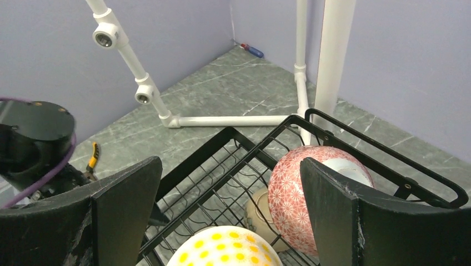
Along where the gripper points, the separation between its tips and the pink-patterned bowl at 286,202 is 13 millimeters.
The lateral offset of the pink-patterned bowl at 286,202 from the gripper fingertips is 50 millimeters to the right.
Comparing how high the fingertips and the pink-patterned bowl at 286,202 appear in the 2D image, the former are higher.
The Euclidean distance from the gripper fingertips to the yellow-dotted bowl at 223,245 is 95 millimeters.
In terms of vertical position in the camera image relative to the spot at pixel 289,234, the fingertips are further up.
